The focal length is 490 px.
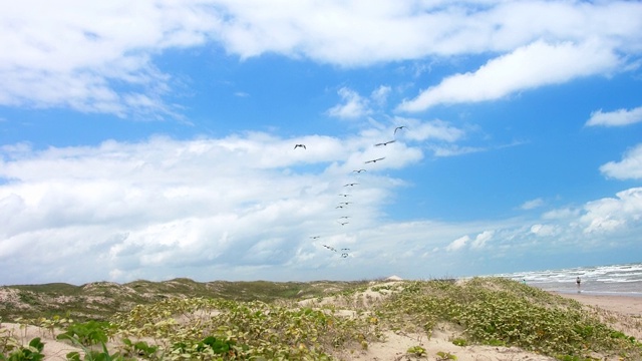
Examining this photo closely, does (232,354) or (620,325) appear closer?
(232,354)

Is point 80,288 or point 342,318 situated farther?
point 80,288

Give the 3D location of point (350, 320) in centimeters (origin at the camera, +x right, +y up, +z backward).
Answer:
(86, -408, -1430)

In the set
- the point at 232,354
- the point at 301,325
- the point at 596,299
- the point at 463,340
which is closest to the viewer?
the point at 232,354

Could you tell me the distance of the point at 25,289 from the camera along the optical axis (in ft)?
143

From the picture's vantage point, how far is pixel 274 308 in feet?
45.1

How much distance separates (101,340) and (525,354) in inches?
433

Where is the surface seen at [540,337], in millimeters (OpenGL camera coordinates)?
(7108, -5091, -15930)

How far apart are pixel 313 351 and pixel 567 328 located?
10.3m

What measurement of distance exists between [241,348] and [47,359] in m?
3.40

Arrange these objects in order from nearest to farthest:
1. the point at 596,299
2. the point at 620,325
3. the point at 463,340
the point at 463,340
the point at 620,325
the point at 596,299

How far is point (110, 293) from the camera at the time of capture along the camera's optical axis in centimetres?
4366

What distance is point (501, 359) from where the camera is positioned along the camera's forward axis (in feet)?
42.8

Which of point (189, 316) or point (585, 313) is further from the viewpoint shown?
point (585, 313)

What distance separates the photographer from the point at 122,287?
47.3 metres

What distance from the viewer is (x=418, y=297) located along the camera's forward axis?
21000 mm

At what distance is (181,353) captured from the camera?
9094 millimetres

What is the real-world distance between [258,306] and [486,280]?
78.4 ft

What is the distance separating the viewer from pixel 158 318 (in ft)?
42.8

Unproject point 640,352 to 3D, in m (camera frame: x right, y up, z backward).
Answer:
(10.73, -5.78, -16.50)

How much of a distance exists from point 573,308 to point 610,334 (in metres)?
10.8

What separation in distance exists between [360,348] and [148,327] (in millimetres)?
5435

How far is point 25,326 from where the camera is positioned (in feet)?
30.4
